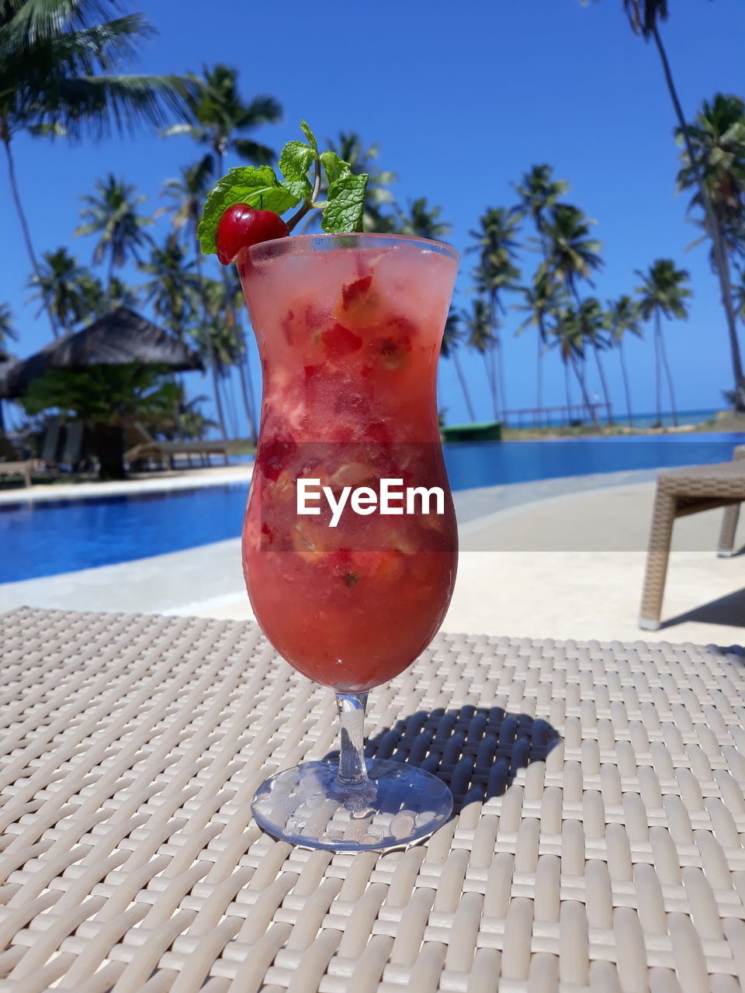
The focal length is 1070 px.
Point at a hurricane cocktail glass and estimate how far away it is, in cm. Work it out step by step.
Location: (361, 538)
Endpoints: (346, 234), (351, 850)
Size in pixels = √((351 - 346)² + (850 - 234)²) = 616 px
Real size ≈ 19.6 cm
Distance = focal length · real size / size in pixels = 1070 · 19.6 / 616 = 34.0 cm
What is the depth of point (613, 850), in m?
0.278
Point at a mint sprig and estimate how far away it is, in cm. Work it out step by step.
Location: (290, 191)
Endpoints: (205, 202), (368, 177)
Size in pixels = √((368 - 205)² + (202 - 177)²) = 165 px
Real size ≈ 5.5 cm
Distance = focal length · real size / size in pixels = 1070 · 5.5 / 165 = 35.7 cm
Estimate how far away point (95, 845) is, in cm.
29.1
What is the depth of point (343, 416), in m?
0.343
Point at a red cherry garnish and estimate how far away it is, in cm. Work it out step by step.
Location: (245, 230)
Endpoints: (216, 241), (280, 217)
Size in pixels = √((280 - 216)² + (241 - 217)²) = 68 px
Real size ≈ 2.2 cm
Distance = focal length · real size / size in pixels = 1070 · 2.2 / 68 = 34.6 cm
